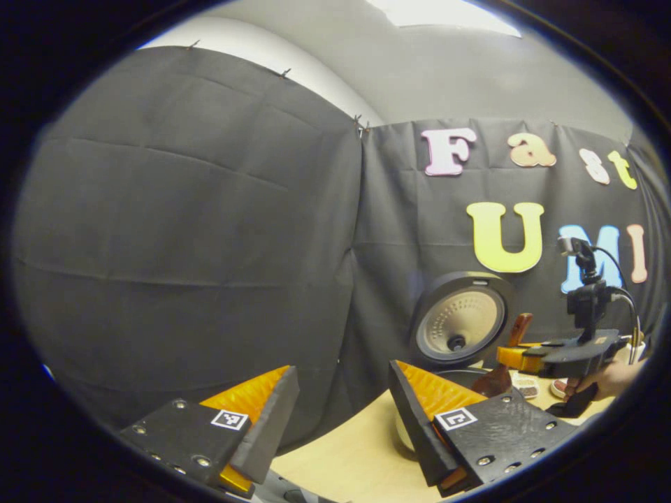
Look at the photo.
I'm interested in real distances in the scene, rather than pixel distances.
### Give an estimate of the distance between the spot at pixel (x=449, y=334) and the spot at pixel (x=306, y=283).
56.1 cm

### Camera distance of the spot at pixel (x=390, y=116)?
267.5 cm

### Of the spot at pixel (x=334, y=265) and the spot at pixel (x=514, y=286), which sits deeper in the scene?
the spot at pixel (x=334, y=265)

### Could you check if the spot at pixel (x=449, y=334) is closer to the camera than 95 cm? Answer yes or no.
yes

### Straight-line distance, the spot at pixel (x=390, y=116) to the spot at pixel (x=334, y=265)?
301.0 cm

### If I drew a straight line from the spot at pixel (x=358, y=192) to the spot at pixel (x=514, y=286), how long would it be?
92.4 cm

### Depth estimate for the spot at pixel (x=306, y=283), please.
85.1 cm

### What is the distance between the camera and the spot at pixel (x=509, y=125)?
72.8 cm

